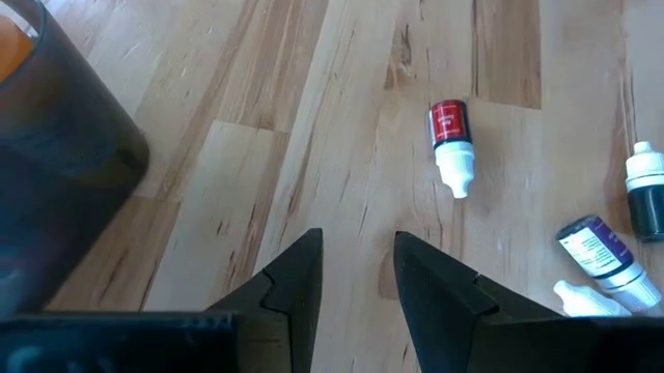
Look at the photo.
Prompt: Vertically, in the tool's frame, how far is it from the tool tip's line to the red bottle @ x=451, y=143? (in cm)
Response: Up by 2.1 cm

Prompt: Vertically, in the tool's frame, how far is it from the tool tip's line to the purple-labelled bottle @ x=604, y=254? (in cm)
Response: Down by 1.8 cm

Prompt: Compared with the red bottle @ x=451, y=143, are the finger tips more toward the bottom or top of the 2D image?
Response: Bottom

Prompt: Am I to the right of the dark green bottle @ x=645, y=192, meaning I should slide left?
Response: No

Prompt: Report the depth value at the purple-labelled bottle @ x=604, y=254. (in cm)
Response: 14.1 cm

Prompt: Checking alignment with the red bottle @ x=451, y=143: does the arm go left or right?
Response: Right

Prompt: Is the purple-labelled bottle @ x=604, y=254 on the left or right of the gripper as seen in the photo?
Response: Right

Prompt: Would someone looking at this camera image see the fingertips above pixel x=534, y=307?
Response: Yes

